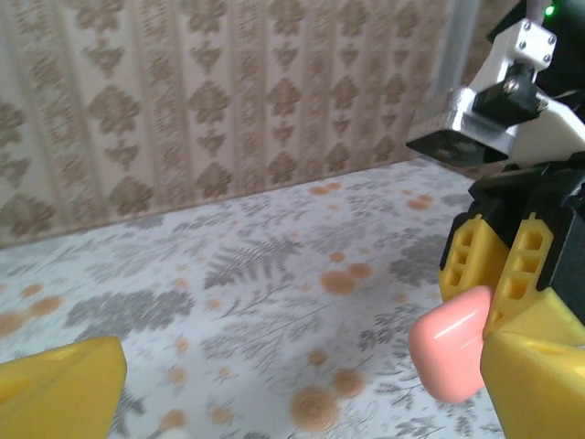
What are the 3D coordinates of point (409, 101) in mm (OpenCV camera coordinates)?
(266, -277, 825)

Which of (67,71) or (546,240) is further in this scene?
(67,71)

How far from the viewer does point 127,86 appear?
0.504 meters

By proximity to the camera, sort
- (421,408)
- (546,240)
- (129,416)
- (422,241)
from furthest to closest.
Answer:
1. (422,241)
2. (421,408)
3. (129,416)
4. (546,240)

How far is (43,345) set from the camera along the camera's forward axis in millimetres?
344

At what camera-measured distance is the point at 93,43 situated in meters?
0.461

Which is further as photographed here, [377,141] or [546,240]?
[377,141]

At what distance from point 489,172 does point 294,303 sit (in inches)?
24.61

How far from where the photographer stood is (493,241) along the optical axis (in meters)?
0.195

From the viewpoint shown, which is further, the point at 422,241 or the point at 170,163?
the point at 170,163

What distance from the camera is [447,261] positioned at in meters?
0.210

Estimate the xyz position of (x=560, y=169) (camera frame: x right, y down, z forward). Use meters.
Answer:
(0.132, -0.025, 0.175)

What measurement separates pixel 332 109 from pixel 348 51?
11.0cm

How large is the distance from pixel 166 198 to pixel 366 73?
1.518 ft

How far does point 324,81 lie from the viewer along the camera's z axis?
0.677 meters

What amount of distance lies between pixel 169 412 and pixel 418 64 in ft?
2.635

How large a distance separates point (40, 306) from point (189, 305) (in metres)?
0.161

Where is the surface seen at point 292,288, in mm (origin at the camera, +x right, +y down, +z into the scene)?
(-4, 84, 436)

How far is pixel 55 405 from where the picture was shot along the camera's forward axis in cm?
6.9

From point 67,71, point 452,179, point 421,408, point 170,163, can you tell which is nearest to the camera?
point 421,408

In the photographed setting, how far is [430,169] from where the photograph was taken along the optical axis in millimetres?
817

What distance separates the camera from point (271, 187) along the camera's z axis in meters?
0.718

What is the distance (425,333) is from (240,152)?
0.538 m
